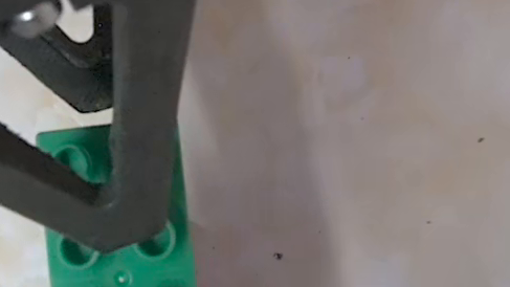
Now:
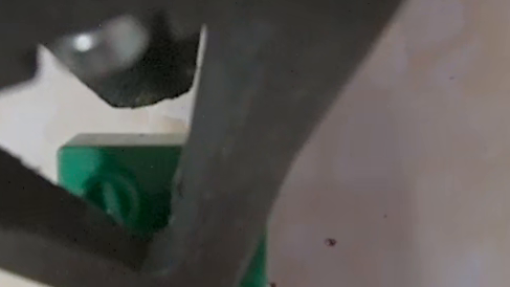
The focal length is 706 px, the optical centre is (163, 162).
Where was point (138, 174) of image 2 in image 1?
moved
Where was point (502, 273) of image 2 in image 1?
[418, 272]
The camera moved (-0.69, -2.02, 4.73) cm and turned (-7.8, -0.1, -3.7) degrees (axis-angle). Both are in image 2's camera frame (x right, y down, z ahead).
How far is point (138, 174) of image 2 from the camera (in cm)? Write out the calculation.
In image 1: it moved, so can't triangulate
Depth by eye ≈ 10.7 cm
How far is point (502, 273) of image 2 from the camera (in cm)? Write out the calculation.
In image 1: (418, 272)
Lens distortion: small, but non-square pixels can throw off triangulation
Depth by eye ≈ 18.9 cm
